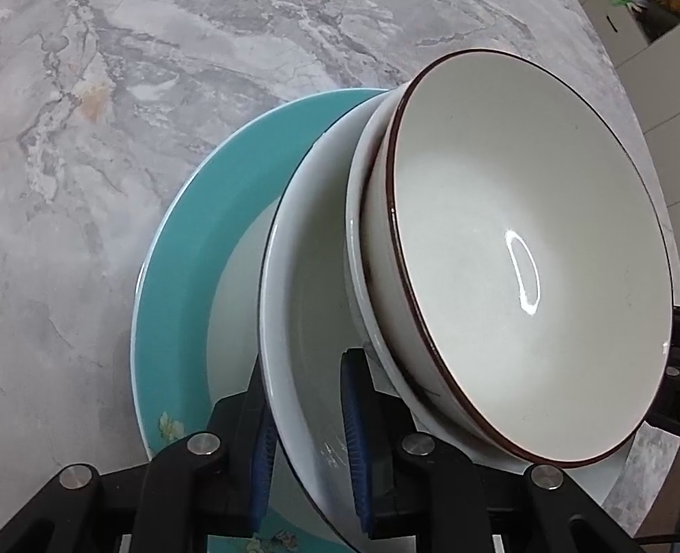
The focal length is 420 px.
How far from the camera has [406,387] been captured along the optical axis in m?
0.088

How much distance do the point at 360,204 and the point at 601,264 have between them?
0.323 feet

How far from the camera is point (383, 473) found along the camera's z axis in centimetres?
7.4

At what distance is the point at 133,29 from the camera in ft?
0.552

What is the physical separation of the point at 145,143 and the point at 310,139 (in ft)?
0.250

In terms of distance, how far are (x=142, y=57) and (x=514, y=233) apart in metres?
0.183

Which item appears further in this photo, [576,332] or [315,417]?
[576,332]

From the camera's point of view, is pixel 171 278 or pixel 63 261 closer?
pixel 171 278

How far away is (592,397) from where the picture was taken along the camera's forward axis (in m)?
0.115

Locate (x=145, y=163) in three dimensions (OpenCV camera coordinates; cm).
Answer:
(-8.1, -4.7, 16.0)

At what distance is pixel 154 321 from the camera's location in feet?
0.362

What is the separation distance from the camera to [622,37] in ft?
5.910

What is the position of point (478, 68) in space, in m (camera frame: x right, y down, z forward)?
(0.040, -0.059, 0.107)

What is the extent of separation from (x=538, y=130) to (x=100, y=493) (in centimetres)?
15.4

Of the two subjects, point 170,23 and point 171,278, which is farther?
point 170,23

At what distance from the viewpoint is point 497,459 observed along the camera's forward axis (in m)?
0.093

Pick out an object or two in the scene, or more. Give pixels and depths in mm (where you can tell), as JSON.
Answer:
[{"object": "marble table", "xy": [18, 125], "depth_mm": 138}, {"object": "white plate", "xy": [305, 311]}, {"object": "white bowl", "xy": [355, 265], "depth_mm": 86}, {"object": "brown-rimmed bowl", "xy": [523, 255], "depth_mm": 149}]

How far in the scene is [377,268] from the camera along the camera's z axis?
0.083 m
